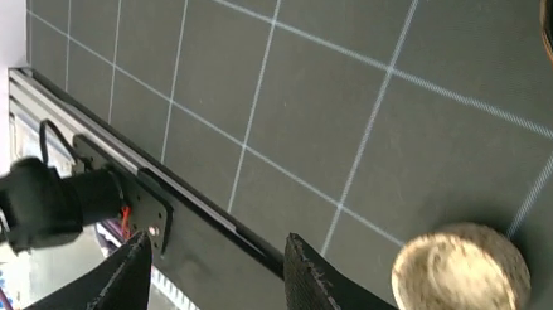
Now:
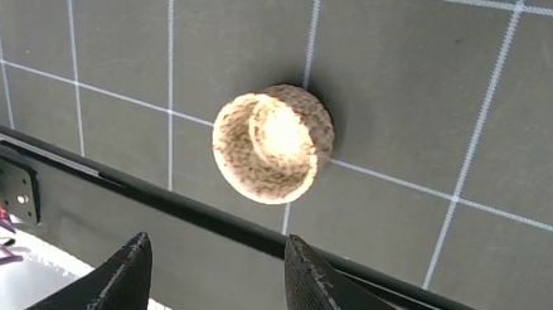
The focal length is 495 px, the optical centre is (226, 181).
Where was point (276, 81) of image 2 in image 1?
[476, 218]
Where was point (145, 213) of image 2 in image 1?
[279, 287]
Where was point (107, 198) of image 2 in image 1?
[242, 259]
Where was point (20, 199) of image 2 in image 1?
[152, 230]
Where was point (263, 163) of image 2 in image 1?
[435, 293]
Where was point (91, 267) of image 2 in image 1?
out of view
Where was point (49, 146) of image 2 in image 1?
[194, 190]
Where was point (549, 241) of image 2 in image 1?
out of view
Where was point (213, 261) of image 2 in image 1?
out of view
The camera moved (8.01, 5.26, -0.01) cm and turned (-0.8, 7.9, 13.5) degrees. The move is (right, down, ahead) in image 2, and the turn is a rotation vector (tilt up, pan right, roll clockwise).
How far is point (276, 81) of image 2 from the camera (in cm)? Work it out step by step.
In image 1: (476, 218)
Lens distortion: small
With the camera's turn undone = (476, 218) rotated by (0.8, -7.9, -13.5) degrees = (397, 161)
Disparity in x = 397 - 276 = 121 px
Pixels from centre = 397 - 226 = 171 px
Depth = (focal length * move right - pixels from centre * move ahead) / disparity = (495 * 8.01 - 171 * (-0.01)) / 121 = (3964.95 - (-1.71)) / 121 = 3966.66 / 121 = 32.8 cm
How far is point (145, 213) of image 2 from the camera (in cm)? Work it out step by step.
In image 1: (279, 287)
Lens distortion: small
With the camera's turn undone = (279, 287) rotated by (0.8, -7.9, -13.5) degrees = (233, 272)
Disparity in x = 233 - 145 = 88 px
Pixels from centre = 233 - 226 = 7 px
Depth = (focal length * move right - pixels from centre * move ahead) / disparity = (495 * 8.01 - 7 * (-0.01)) / 88 = (3964.95 - (-0.07)) / 88 = 3965.02 / 88 = 45.1 cm
